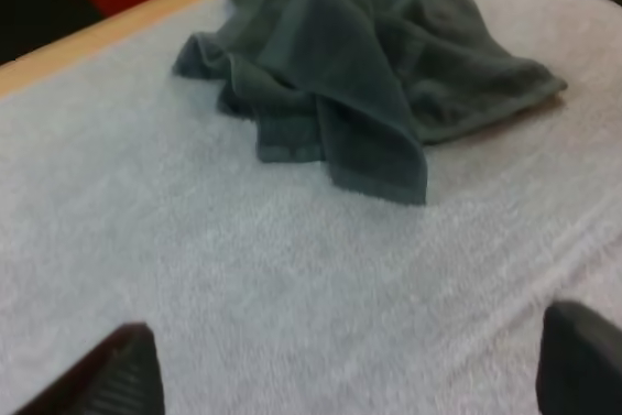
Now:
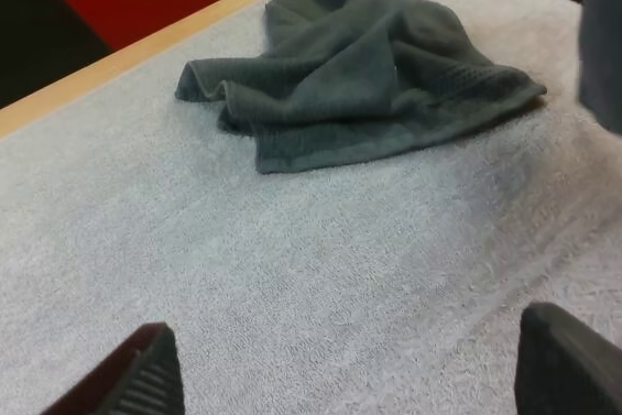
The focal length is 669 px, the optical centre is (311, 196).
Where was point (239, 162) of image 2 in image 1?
[239, 148]
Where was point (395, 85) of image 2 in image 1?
[409, 74]
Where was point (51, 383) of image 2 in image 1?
[28, 383]
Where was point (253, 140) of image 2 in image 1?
[255, 124]
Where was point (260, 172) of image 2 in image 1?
[261, 160]
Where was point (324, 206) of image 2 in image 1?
[328, 201]
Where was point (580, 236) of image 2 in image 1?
[597, 248]
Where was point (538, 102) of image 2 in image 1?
[557, 100]
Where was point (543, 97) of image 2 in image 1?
[562, 94]
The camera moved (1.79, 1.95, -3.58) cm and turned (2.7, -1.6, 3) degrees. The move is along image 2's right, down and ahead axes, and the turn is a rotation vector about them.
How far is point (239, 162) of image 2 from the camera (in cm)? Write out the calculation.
Same point in image 1: (239, 148)
Lens distortion: small
With the camera's turn undone = (239, 148) rotated by (-2.7, 1.6, -3) degrees = (256, 183)
Shift in y = 183 - 162 = 21 px
Pixels from centre = 183 - 196 = -13 px
Depth = (focal length * move down - pixels from centre * move ahead) / shift = (669 * 1.95 - (-13) * (-3.58)) / 21 = (1304.55 - 46.54) / 21 = 1258.01 / 21 = 59.9 cm
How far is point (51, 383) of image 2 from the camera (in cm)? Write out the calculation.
Same point in image 1: (28, 383)
Lens distortion: small
With the camera's turn undone = (28, 383) rotated by (-2.7, 1.6, -3) degrees = (57, 429)
Shift in y = 429 - 383 = 46 px
Pixels from centre = 429 - 196 = 233 px
Depth = (focal length * move down - pixels from centre * move ahead) / shift = (669 * 1.95 - 233 * (-3.58)) / 46 = (1304.55 - (-834.14)) / 46 = 2138.69 / 46 = 46.5 cm
